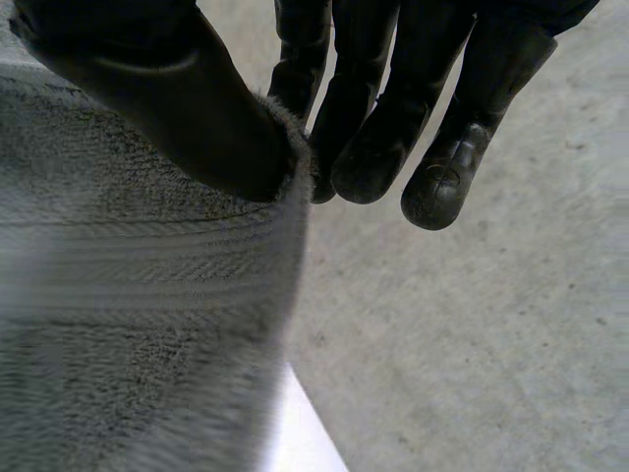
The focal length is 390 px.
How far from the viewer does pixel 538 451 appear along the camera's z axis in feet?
1.781

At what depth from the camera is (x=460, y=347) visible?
0.592 m

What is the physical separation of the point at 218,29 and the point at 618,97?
0.733 meters

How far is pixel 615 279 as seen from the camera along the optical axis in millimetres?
528

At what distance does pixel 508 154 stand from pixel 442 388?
0.375 meters

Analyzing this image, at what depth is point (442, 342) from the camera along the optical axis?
602 millimetres

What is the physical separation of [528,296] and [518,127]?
25.7 centimetres

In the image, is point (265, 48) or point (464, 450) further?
point (265, 48)

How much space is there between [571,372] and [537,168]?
295mm

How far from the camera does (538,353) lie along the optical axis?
21.81 inches

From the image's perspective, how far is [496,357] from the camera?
0.573 meters

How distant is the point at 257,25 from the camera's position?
2.569 ft

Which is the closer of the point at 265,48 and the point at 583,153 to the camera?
the point at 583,153

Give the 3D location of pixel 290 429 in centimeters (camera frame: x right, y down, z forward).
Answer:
(-3.2, 30.2, 59.2)

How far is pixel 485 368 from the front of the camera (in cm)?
57.7

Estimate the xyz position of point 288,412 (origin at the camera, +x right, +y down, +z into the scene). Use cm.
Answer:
(-3.6, 28.7, 61.6)

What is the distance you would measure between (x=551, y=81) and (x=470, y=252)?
11.22 inches

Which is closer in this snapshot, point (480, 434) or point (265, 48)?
point (480, 434)

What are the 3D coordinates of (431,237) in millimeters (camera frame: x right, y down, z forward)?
(194, 8, 622)

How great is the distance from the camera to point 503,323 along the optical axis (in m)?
0.573

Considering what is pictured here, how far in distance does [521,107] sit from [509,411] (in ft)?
1.496
